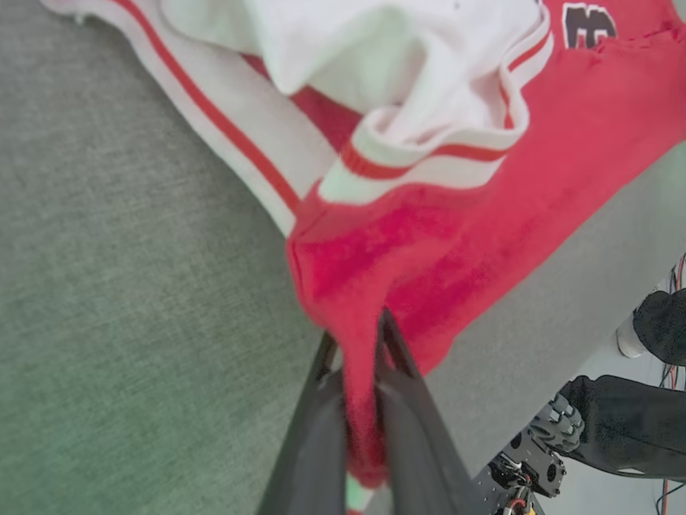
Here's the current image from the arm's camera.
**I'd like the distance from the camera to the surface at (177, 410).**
0.121m.

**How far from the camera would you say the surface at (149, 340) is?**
0.118m.

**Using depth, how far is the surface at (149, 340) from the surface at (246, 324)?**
0.028m.

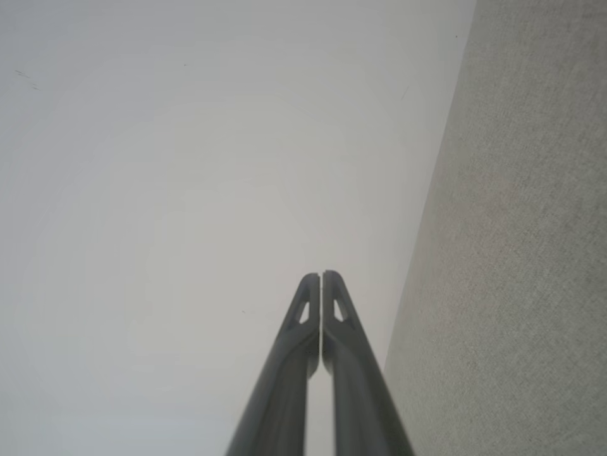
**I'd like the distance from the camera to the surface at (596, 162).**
0.152m.

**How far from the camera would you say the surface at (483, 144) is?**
0.279m.

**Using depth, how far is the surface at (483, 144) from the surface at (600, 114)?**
0.130m.

